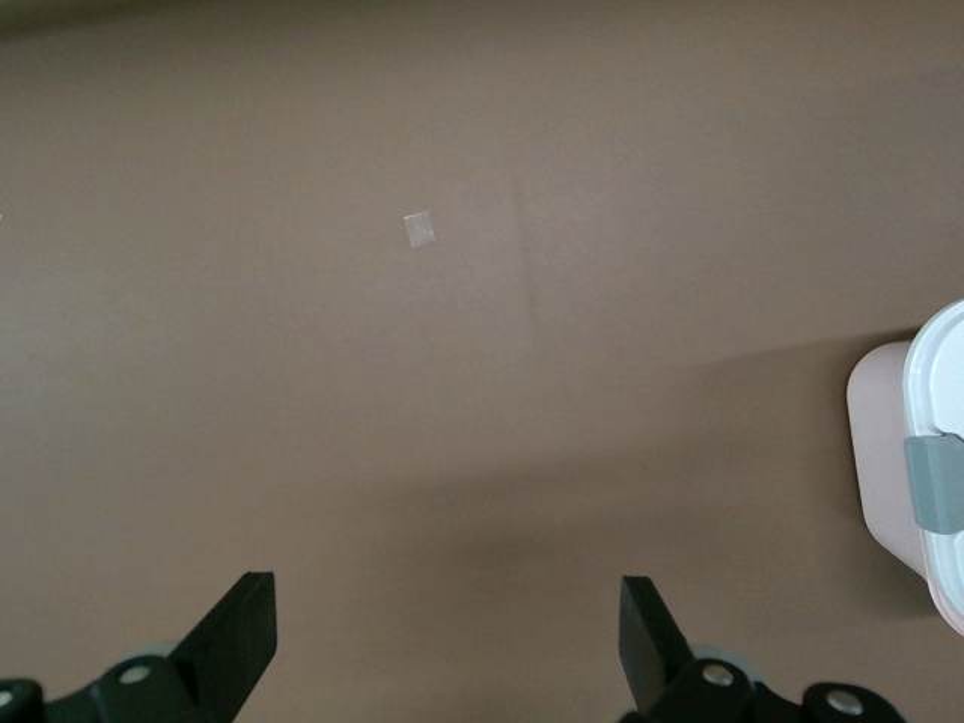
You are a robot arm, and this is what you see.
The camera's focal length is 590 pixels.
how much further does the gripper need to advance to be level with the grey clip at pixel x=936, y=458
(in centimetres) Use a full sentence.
The approach-axis offset between the TCP and the grey clip at pixel x=936, y=458 is 22.9 cm.
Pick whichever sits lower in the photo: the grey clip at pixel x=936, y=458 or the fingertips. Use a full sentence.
In the photo, the fingertips appear lower than the grey clip at pixel x=936, y=458.
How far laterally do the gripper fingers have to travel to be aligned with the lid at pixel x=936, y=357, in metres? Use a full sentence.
Centering the tool tip on the lid at pixel x=936, y=357 calls for a sideways translation of 0.332 m right.
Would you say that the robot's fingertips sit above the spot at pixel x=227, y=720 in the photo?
Yes.
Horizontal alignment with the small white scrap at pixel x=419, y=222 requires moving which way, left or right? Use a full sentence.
With respect to the fingers, the small white scrap at pixel x=419, y=222 is located on the left.
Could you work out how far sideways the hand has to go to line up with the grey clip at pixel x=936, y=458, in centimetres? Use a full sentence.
Lining my fingers up with the grey clip at pixel x=936, y=458 takes a sideways move of 31.6 cm right.
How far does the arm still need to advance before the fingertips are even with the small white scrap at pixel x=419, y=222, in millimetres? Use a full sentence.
The approach-axis offset between the TCP and the small white scrap at pixel x=419, y=222 is 410 mm.
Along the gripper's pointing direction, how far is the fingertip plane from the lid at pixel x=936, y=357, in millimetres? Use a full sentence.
The remaining forward travel before the fingers are even with the lid at pixel x=936, y=357 is 257 mm.
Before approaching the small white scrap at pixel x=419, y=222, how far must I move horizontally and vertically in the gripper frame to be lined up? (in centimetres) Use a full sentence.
To center the small white scrap at pixel x=419, y=222 on the tool axis, the gripper moves 5.5 cm left and 16.6 cm up.
